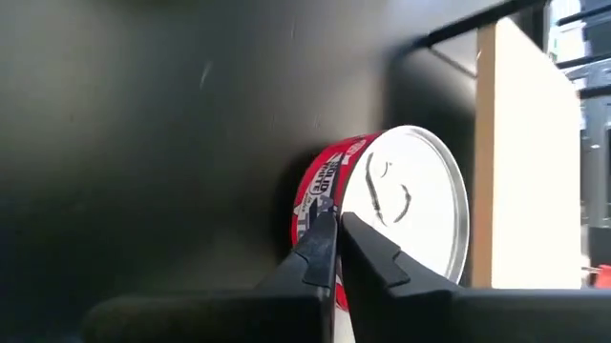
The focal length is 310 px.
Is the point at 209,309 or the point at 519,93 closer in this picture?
the point at 209,309

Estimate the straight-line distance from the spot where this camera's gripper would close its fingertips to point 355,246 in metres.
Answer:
0.030

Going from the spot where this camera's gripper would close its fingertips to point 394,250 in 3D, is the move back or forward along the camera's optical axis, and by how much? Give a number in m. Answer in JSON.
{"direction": "back", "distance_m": 0.034}

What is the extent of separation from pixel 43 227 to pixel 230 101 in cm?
7.1

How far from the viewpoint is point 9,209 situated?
0.082m

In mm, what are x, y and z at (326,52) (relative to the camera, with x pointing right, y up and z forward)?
(8, 60, 156)

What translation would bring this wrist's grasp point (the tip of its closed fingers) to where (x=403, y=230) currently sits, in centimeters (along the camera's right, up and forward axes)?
(3.0, -0.7, 2.6)

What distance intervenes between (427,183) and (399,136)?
0.029 m

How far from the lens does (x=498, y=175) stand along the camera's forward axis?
179 mm

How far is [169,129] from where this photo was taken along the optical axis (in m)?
0.108

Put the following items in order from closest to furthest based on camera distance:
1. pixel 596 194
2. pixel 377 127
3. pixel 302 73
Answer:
pixel 302 73, pixel 377 127, pixel 596 194

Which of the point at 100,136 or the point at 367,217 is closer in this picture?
the point at 100,136

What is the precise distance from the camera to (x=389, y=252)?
0.074 metres

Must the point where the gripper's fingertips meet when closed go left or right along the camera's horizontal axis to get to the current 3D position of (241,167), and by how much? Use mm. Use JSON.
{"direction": "left", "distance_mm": 38}

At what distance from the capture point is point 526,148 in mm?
209

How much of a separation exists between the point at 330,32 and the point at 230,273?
124 mm

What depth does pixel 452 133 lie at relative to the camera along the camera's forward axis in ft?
0.774

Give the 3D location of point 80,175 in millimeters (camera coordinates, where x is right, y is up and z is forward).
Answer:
(-68, -1, 91)

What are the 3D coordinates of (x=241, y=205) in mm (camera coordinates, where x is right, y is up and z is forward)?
(-28, -13, 124)

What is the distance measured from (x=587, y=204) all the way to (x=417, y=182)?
2918 mm

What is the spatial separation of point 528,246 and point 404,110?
0.125m

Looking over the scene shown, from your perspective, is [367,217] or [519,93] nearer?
[367,217]

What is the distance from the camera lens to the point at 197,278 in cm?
11.2

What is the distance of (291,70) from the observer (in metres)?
0.142

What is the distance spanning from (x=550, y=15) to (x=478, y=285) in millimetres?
342

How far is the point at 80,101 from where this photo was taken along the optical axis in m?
0.092

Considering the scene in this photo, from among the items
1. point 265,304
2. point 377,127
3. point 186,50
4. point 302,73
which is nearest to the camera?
point 265,304
